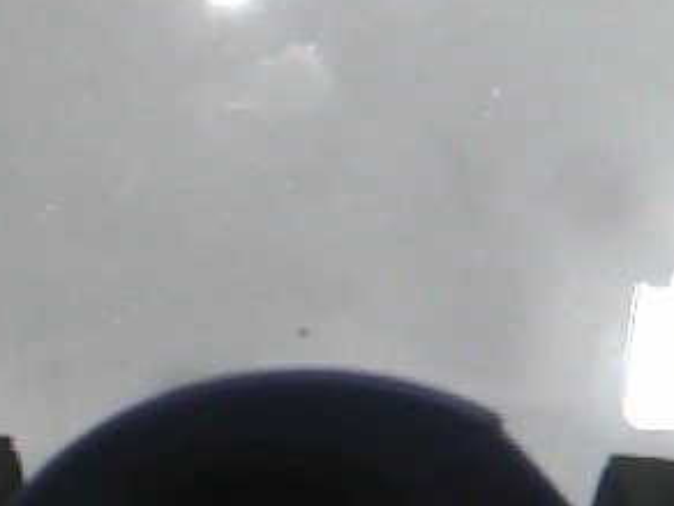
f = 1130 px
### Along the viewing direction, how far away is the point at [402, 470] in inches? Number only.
3.6

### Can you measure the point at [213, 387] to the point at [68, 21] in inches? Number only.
2.6

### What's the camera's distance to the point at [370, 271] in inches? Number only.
5.8

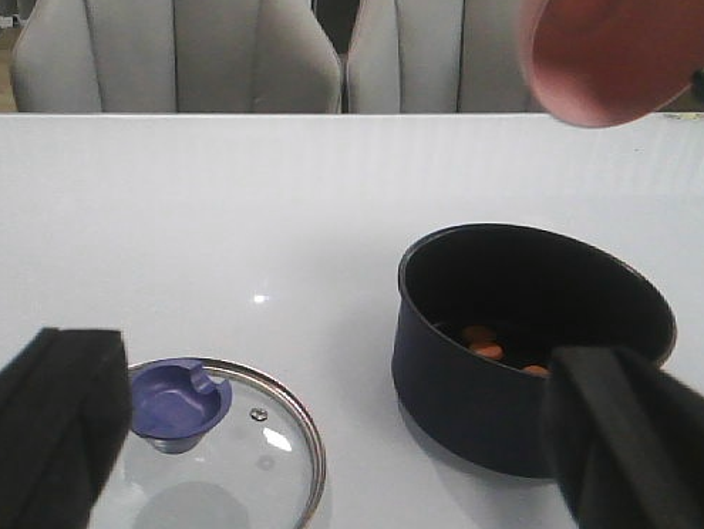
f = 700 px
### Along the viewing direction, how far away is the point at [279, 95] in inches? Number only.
44.0

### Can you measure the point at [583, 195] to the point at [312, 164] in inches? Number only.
12.1

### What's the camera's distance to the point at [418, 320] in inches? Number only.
16.3

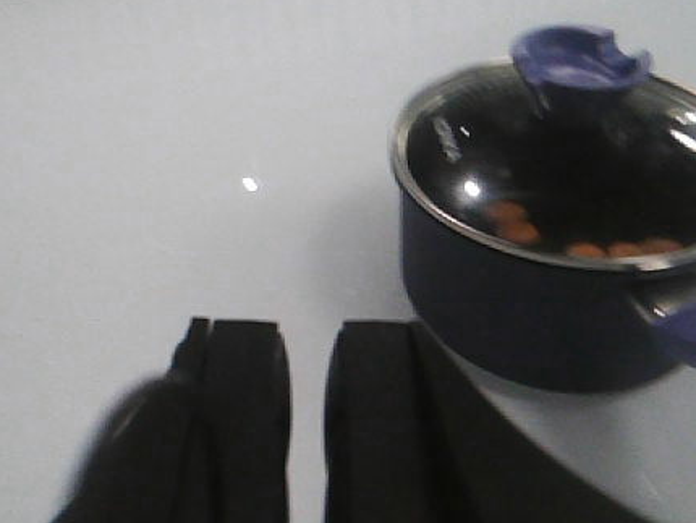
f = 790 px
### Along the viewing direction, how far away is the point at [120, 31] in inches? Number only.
27.9

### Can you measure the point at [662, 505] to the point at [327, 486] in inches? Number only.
12.0

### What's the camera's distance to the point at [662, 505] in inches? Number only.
13.9

